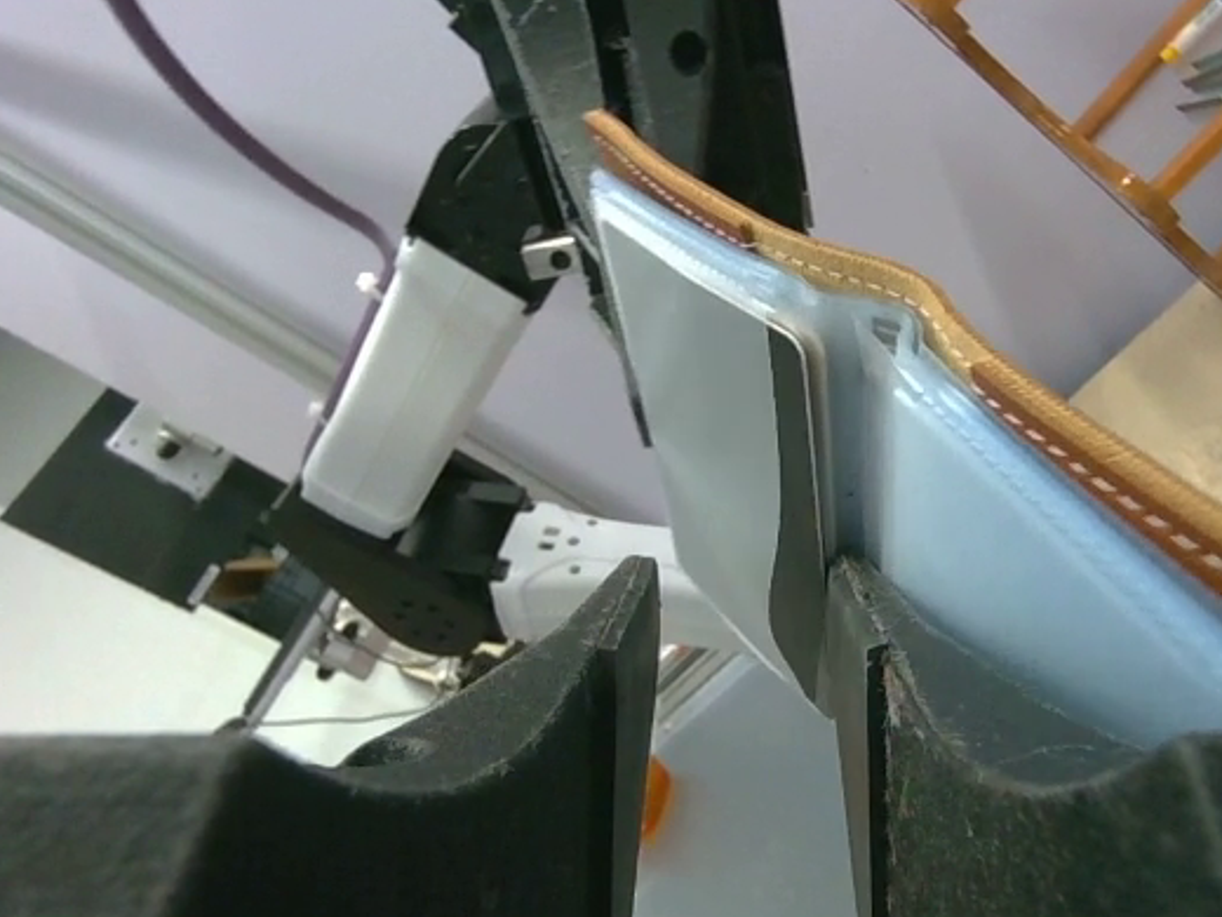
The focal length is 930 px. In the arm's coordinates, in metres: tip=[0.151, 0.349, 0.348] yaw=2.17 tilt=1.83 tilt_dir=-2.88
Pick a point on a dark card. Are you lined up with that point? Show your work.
Dark card: at (708, 440)
Where the gripper would land if lowered straight down: below the picture
Gap right in the picture ≈ 0.009 m
Gap up in the picture ≈ 0.017 m
Picture right, in the arm's axes = (cos(yaw), sin(yaw)) = (cos(2.17), sin(2.17)) = (-0.564, 0.826)
Picture up, in the arm's axes = (-sin(yaw), cos(yaw)) = (-0.826, -0.564)
Move = gap right · picture right + gap up · picture up = 0.009 · (-0.564, 0.826) + 0.017 · (-0.826, -0.564) = (-0.019, -0.002) m
New position = tip + move = (0.151, 0.349) + (-0.019, -0.002) = (0.132, 0.347) m
Length of the move = √((-0.019)² + (-0.002)²) = 0.019 m
Lined up (within 0.02 m)? 0.019 < 0.02, so yes
